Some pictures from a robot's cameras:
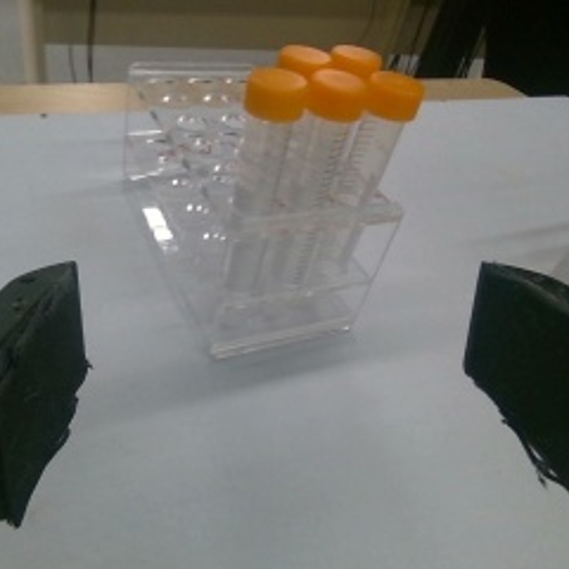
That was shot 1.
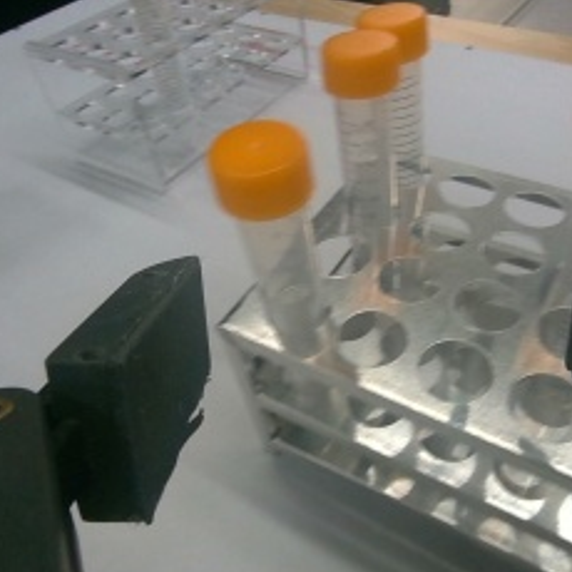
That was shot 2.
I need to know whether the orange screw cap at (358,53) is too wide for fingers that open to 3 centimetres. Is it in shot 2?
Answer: no
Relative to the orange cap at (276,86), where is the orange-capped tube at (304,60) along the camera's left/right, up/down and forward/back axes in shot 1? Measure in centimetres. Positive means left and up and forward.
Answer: [-1.3, 1.8, 2.1]
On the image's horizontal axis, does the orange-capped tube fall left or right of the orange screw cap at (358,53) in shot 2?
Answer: left
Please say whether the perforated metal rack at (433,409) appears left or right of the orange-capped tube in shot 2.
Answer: right
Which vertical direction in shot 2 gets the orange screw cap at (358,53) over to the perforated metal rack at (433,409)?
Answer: down
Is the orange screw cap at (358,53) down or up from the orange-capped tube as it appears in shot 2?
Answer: up
